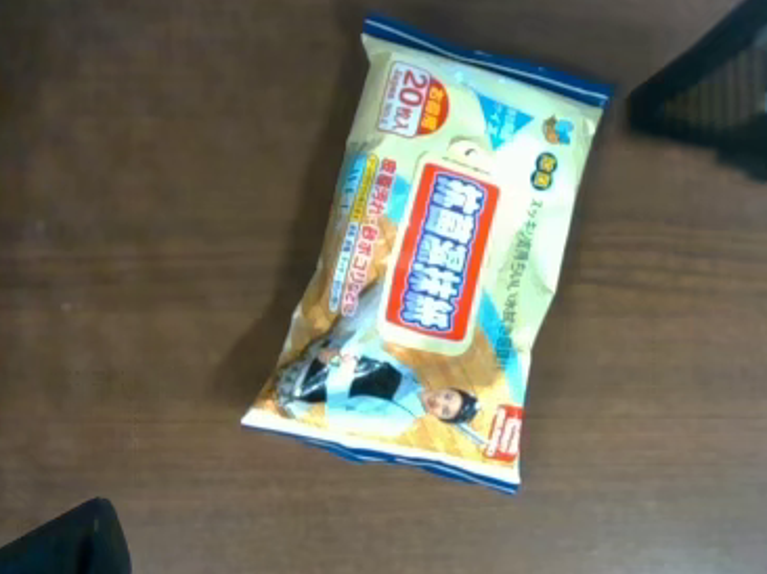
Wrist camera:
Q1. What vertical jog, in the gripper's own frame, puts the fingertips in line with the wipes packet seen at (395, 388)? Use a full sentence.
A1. The gripper's vertical error to the wipes packet seen at (395, 388), expressed in its own frame, is 4.3 in down.

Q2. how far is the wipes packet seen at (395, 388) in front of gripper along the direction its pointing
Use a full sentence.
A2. Projected onto the approach axis, the distance from the fingertips to the wipes packet seen at (395, 388) comes to 7.8 in.

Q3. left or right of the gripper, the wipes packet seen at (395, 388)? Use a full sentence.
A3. To line up with the wipes packet seen at (395, 388), the gripper must shift left.

